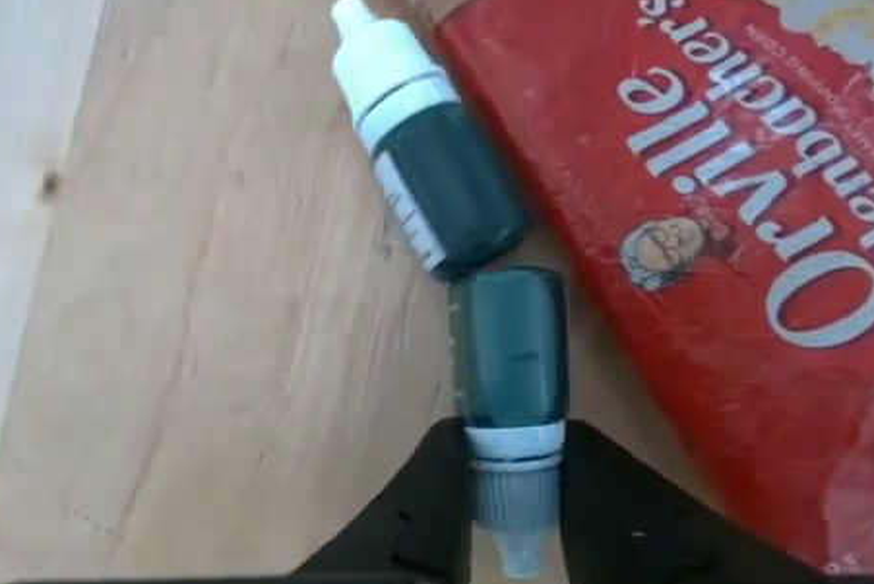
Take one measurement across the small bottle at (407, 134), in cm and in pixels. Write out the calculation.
Real size ≈ 1.6 cm
Opposite edges: (370, 156), (462, 103)
Size in pixels = √((462 - 370)² + (156 - 103)²) = 106 px
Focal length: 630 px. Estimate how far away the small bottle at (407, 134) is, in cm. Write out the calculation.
Depth = focal length × real size / size in pixels = 630 × 1.6 / 106 = 9.5 cm
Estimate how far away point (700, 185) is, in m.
0.09
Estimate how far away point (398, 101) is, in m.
0.09
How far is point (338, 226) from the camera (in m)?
0.11
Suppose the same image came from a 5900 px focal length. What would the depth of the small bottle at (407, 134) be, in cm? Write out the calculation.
Depth = focal length × real size / size in pixels = 5900 × 1.6 / 106 = 89.1 cm
